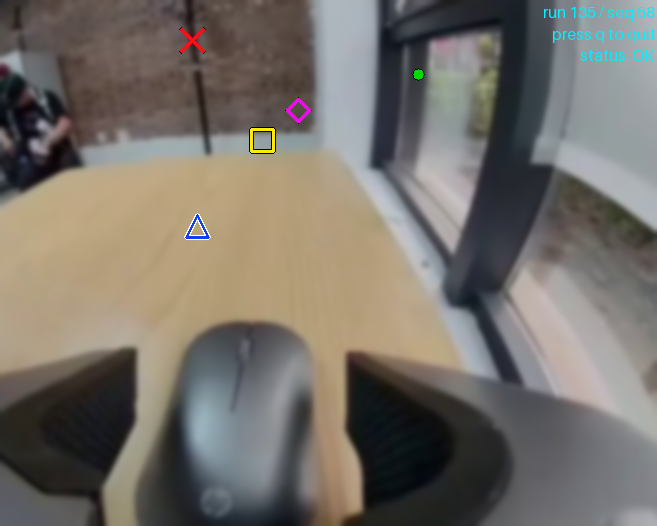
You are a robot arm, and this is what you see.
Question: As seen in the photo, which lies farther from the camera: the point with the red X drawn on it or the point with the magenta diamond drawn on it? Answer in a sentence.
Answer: The point with the magenta diamond drawn on it is farther.

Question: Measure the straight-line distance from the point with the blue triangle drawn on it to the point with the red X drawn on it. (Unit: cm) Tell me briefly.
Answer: 220.6 cm

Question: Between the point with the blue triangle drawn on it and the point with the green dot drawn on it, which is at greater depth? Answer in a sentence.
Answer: The more distant is the point with the green dot drawn on it.

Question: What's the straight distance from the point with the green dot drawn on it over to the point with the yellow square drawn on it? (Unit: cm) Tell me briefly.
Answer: Around 160.1 cm.

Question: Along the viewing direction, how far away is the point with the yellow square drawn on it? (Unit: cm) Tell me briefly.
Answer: Depth: 229.2 cm.

